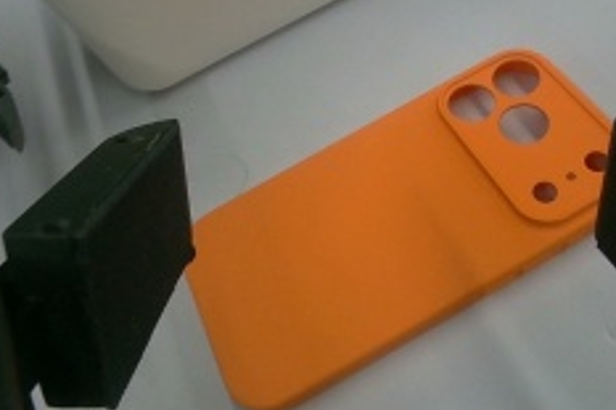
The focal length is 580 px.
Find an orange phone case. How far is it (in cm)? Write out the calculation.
Pixel: (450, 197)
Opposite edges: (211, 332), (598, 110)
Span in pixels = √((598 - 211)² + (332 - 110)²) = 446 px
Real span ≈ 14.8 cm
Distance = focal length · real span / span in pixels = 580 · 14.8 / 446 = 19.2 cm
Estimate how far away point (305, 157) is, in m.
0.227
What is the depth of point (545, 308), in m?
0.178
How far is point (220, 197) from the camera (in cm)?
22.5
